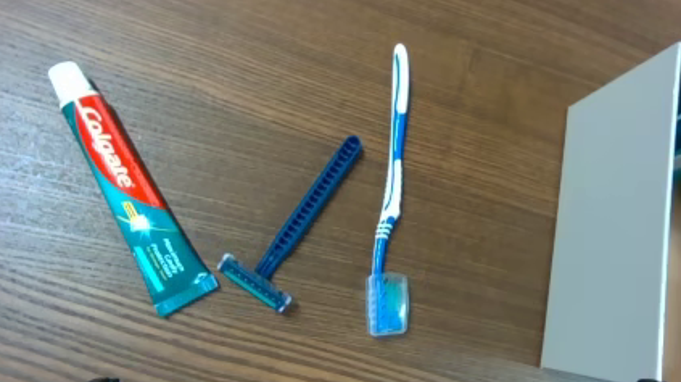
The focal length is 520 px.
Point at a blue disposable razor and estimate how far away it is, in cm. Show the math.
Pixel: (255, 281)
Edges: (249, 291), (356, 137)
Size in pixels = sqrt((356 - 249)^2 + (291 - 137)^2) = 188 px
Actual size: about 11.1 cm
Depth = focal length * actual size / size in pixels = 520 * 11.1 / 188 = 30.7 cm
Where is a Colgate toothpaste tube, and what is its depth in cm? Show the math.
Pixel: (179, 278)
Edges: (69, 61), (190, 302)
Size in pixels = sqrt((190 - 69)^2 + (302 - 61)^2) = 270 px
Actual size: about 14.6 cm
Depth = focal length * actual size / size in pixels = 520 * 14.6 / 270 = 28.1 cm
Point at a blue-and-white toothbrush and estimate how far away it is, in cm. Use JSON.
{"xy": [387, 284], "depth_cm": 31.5}
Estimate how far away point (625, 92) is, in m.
0.31
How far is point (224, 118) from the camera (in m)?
0.31
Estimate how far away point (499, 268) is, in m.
0.34
